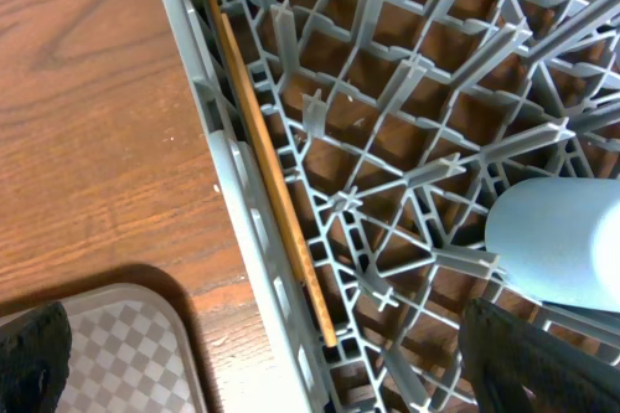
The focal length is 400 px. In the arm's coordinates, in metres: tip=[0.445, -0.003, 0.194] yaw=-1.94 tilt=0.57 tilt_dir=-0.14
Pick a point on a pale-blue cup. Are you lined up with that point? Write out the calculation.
Pale-blue cup: at (574, 239)
Where the gripper would land: (291, 277)
Offset right in the picture ≈ 0.132 m
Offset up in the picture ≈ 0.023 m
Picture right, in the arm's axes = (cos(yaw), sin(yaw)) = (cos(-1.94), sin(-1.94)) = (-0.361, -0.933)
Picture up, in the arm's axes = (-sin(yaw), cos(yaw)) = (0.933, -0.361)
Move = offset right * picture right + offset up * picture up = 0.132 * (-0.361, -0.933) + 0.023 * (0.933, -0.361) = (-0.026, -0.131) m
New position = tip + move = (0.445, -0.003) + (-0.026, -0.131) = (0.419, -0.134) m
Distance to move = sqrt((-0.026)^2 + (-0.131)^2) = 0.134 m
Lined up (within 0.02 m)? 0.134 >= 0.02, so no
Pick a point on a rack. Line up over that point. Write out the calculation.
Rack: at (396, 128)
Where the gripper would land: (291, 277)
Offset right in the picture ≈ 0.073 m
Offset up in the picture ≈ 0.102 m
Picture right, in the arm's axes = (cos(yaw), sin(yaw)) = (cos(-1.94), sin(-1.94)) = (-0.361, -0.933)
Picture up, in the arm's axes = (-sin(yaw), cos(yaw)) = (0.933, -0.361)
Move = offset right * picture right + offset up * picture up = 0.073 * (-0.361, -0.933) + 0.102 * (0.933, -0.361) = (0.069, -0.105) m
New position = tip + move = (0.445, -0.003) + (0.069, -0.105) = (0.514, -0.108) m
Distance to move = sqrt(0.069^2 + (-0.105)^2) = 0.126 m
Lined up to begin with (within 0.02 m)? 0.126 >= 0.02, so no
